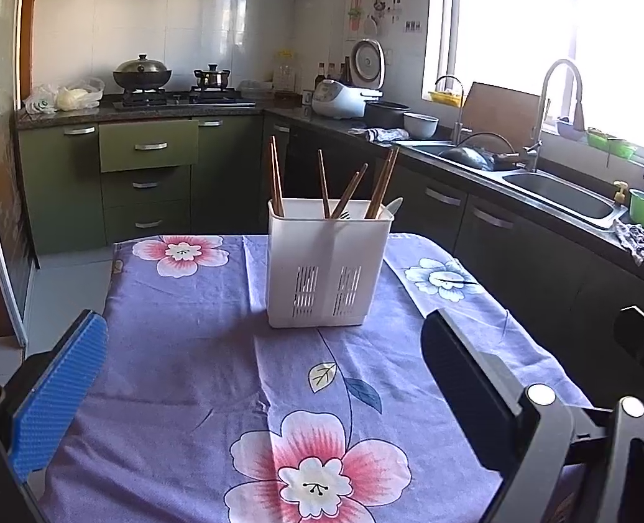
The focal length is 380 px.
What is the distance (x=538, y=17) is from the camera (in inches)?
47.12

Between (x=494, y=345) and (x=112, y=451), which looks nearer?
(x=112, y=451)

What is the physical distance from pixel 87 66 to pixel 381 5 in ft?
5.661

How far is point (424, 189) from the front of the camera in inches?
44.84

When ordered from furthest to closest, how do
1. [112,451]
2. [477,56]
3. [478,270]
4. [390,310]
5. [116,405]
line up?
1. [477,56]
2. [478,270]
3. [390,310]
4. [116,405]
5. [112,451]

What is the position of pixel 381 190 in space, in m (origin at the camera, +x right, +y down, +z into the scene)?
(0.076, -0.088, 0.474)

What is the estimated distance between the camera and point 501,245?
0.943m

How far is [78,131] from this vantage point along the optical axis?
1398 millimetres

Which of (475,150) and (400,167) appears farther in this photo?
(475,150)

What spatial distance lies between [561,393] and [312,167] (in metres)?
1.401

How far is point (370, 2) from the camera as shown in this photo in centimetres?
177.1

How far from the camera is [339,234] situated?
1.423 ft

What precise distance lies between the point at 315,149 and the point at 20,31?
1590 mm

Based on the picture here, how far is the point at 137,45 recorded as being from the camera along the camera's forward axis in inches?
70.56

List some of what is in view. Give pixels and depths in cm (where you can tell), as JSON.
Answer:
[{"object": "purple cloth", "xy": [205, 399], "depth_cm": 36.7}, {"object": "utensil holder", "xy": [326, 265], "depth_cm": 45.2}, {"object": "table", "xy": [205, 361], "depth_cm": 41.5}, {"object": "stove", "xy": [174, 97]}]

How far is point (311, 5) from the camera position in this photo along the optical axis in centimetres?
209.7

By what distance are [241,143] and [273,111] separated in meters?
0.240

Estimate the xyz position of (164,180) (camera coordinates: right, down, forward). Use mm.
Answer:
(-786, -398, 1767)
